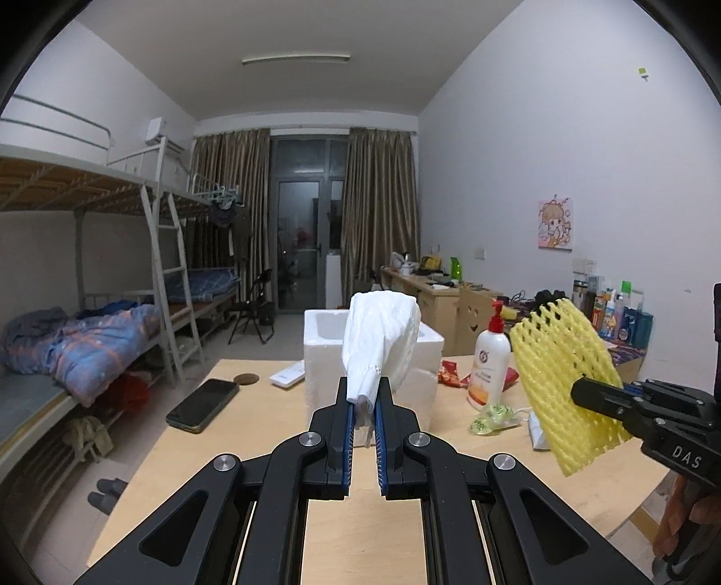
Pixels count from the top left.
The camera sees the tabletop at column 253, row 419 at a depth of 40.3 centimeters.
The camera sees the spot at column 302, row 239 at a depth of 372.2 centimeters.
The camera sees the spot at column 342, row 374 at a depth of 32.1 centimeters.
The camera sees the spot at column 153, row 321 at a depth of 133.9 centimeters.
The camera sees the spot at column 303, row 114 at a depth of 315.4 centimeters.
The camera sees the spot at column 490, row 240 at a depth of 198.2 centimeters.
